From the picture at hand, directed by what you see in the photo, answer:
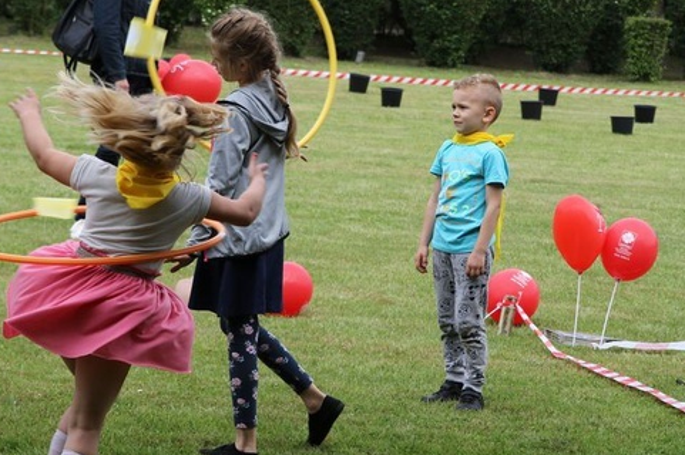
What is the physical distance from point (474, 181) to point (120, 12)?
154 inches

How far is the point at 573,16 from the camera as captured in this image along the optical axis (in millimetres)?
31759

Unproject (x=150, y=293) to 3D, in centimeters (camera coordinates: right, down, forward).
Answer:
(-63, 22, 487)

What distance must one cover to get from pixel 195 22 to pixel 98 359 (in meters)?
29.9

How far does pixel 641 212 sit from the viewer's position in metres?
13.8

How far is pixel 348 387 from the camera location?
7.22 m

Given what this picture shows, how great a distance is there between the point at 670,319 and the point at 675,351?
3.23ft

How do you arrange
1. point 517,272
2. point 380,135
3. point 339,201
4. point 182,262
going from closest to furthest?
point 182,262 → point 517,272 → point 339,201 → point 380,135

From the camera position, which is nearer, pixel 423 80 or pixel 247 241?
pixel 247 241

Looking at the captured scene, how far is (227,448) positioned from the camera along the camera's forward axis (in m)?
5.97

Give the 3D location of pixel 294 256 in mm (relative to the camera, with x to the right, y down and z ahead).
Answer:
(-349, 210, 10744)

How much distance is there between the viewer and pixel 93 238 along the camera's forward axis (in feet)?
16.1

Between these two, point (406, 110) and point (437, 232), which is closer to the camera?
point (437, 232)

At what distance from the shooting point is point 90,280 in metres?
4.82

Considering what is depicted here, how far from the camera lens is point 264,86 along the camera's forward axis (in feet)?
19.2

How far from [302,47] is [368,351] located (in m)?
22.9

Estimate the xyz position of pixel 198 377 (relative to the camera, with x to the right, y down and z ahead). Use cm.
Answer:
(-70, 73, 726)

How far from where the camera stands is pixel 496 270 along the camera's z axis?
10344mm

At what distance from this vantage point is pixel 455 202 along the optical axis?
22.6ft

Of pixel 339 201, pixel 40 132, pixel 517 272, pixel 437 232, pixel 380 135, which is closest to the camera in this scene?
pixel 40 132

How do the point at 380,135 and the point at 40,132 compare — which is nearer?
the point at 40,132

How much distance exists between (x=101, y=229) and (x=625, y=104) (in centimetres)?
2207

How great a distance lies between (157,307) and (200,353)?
301 centimetres
